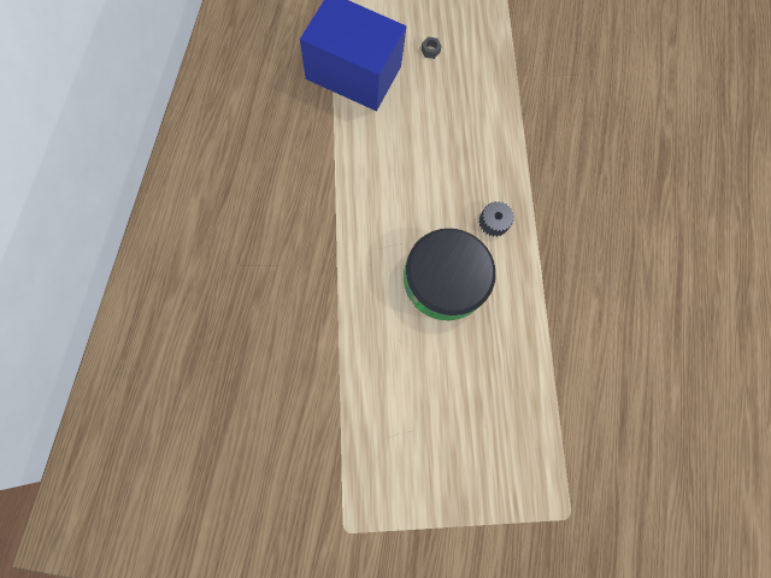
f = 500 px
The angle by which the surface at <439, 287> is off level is 0°.
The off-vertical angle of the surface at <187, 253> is 90°.
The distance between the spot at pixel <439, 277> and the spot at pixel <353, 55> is 23.1 cm.
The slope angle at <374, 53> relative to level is 0°.
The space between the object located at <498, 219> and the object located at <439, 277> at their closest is 2.3 cm.
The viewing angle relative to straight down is 14°.
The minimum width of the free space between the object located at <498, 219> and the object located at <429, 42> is 18.6 cm.
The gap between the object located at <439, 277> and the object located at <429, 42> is 21.3 cm.
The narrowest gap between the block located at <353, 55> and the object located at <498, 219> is 15.8 cm.
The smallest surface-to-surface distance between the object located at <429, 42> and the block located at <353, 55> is 2.9 cm.
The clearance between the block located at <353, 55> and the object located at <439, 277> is 15.6 cm.
